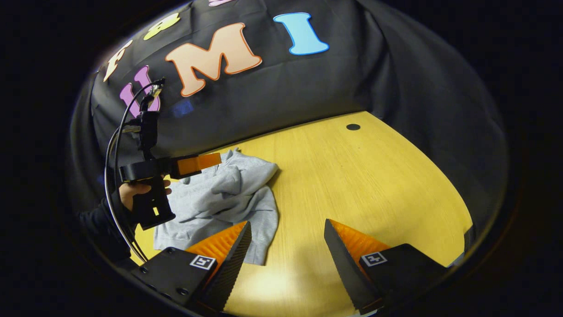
what is the distance from camera to point (305, 81) minus the distance to the garment @ (246, 193)
I need it in inches. Digits only.
=> 7.9
what is the distance from camera to point (309, 104) minus the distance to point (256, 250)
I need it in inches. Digits only.
=> 14.8
How much farther from the viewer is point (399, 96) than point (287, 51) in inches? Digits only.
=> 3.1
